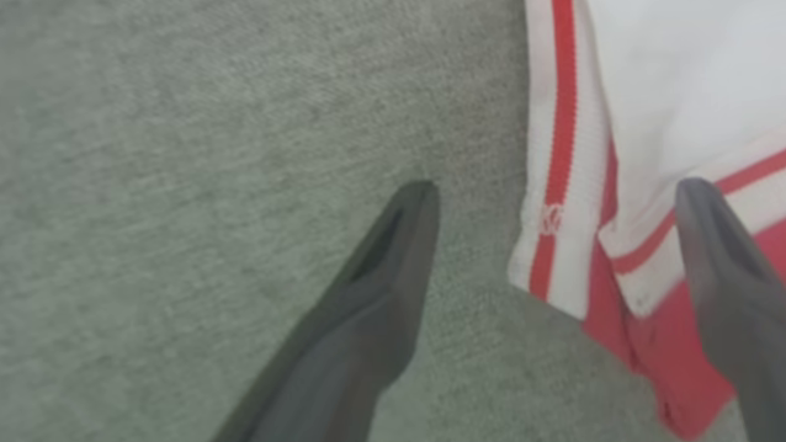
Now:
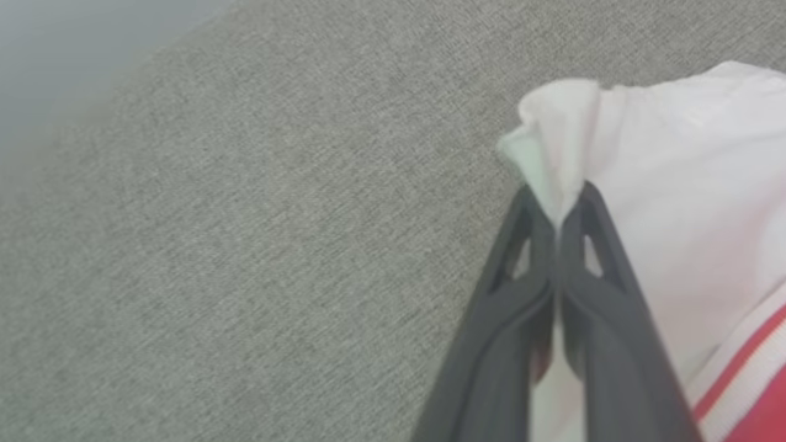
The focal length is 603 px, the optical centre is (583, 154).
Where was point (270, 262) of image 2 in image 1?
out of view
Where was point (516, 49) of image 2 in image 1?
out of view
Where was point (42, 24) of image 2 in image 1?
out of view
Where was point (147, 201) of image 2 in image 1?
out of view
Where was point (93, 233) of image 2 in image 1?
out of view
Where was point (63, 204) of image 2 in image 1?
out of view
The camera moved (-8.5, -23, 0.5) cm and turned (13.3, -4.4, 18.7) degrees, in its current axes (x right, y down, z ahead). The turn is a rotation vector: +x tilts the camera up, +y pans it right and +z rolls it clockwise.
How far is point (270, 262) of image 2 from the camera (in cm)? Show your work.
In image 1: out of view, so can't triangulate
Depth by eye ≈ 19.5 cm
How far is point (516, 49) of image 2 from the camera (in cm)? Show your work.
In image 1: out of view, so can't triangulate
Depth by eye ≈ 21.7 cm
